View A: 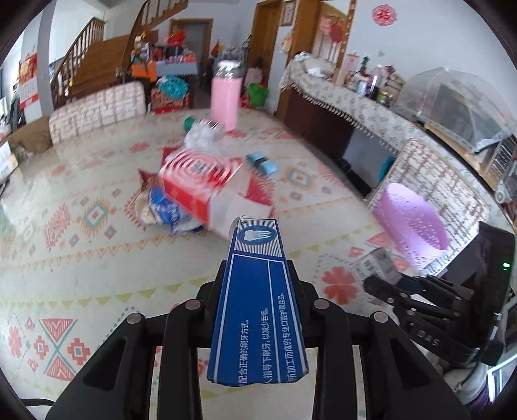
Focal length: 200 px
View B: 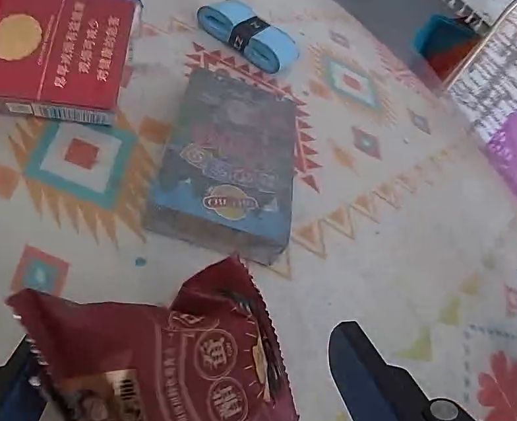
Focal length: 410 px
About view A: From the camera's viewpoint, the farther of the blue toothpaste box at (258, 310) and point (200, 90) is point (200, 90).
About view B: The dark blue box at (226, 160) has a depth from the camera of 6.3 in.
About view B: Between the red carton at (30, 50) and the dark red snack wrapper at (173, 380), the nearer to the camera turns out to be the dark red snack wrapper.
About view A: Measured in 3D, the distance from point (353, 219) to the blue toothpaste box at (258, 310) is 11.6 in.
